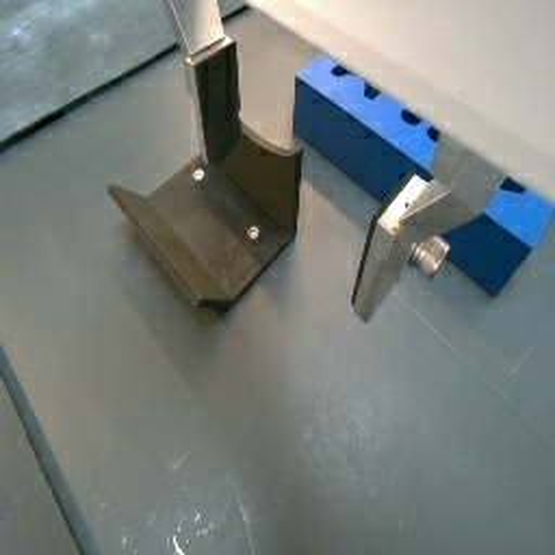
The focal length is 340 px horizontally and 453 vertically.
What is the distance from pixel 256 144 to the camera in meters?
0.269

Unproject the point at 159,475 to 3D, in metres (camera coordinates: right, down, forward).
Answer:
(-0.073, 0.097, 0.218)

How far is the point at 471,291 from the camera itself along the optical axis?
0.280 metres

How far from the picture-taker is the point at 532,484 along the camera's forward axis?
8.56 inches

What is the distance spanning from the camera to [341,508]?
0.211m

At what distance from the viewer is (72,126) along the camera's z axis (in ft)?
1.203

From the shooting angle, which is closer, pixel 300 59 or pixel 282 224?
pixel 282 224

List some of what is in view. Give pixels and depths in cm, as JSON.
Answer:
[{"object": "dark fixture", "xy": [220, 220], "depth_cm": 30.3}]

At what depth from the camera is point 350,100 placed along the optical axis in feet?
1.008

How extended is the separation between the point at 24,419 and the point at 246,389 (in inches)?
6.08

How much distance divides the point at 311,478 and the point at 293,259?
0.133m

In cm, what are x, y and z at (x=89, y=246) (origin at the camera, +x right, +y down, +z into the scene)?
(-16.1, -2.1, 29.8)

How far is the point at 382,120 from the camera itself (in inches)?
11.64

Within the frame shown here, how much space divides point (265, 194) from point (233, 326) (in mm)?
91

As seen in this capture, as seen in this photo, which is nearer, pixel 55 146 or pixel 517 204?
pixel 517 204

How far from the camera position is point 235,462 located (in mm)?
222

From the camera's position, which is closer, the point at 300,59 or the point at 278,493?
the point at 278,493

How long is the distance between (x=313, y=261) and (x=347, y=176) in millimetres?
89
